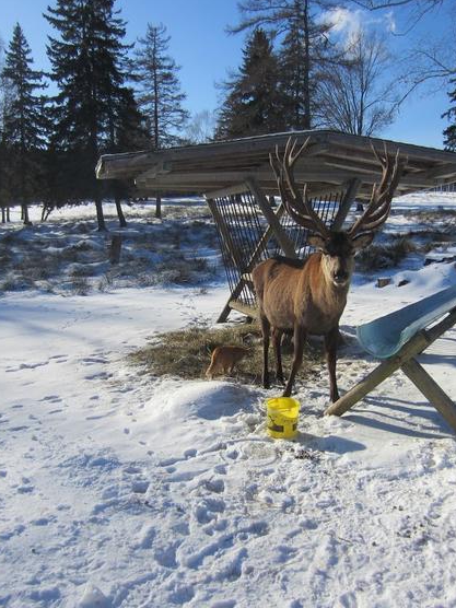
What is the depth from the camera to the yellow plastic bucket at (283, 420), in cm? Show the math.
Edges: (283, 396), (283, 439)
True size across the line of sight ≈ 37.6 cm
Apparent size = 439 - 396 = 43 px
Focal length ≈ 470 px
Distance from the camera = focal length × true size / apparent size = 470 × 37.6 / 43 = 411.0 cm
